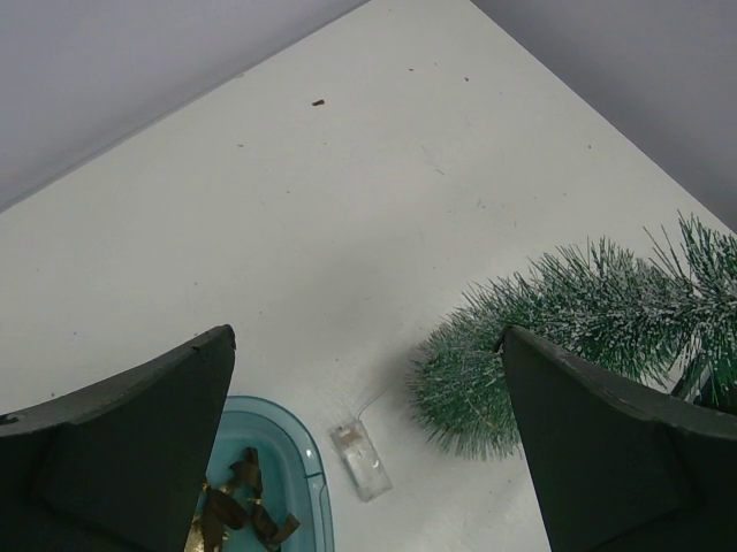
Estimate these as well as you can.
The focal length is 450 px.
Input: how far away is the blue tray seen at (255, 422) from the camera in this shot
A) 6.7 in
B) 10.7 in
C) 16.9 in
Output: C) 16.9 in
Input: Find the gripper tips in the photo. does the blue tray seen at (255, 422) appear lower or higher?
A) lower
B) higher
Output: A) lower
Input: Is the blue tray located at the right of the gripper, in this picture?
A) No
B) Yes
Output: A) No
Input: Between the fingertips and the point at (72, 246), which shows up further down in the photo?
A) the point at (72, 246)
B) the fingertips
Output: B) the fingertips
